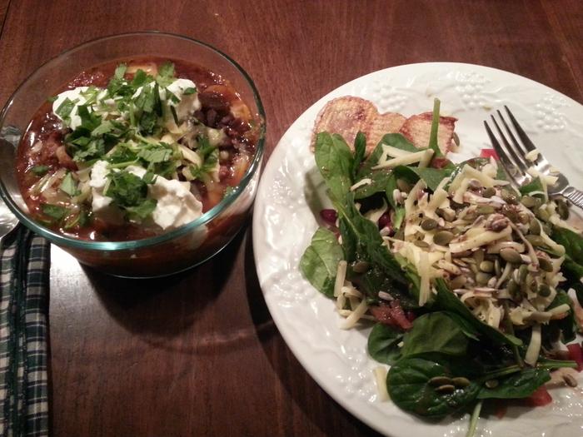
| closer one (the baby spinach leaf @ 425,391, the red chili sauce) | The baby spinach leaf |
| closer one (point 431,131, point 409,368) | Point 409,368 |
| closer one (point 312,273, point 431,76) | Point 312,273 |
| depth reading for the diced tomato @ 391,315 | 40.4 centimeters |
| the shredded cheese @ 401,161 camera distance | 43.4 centimeters |
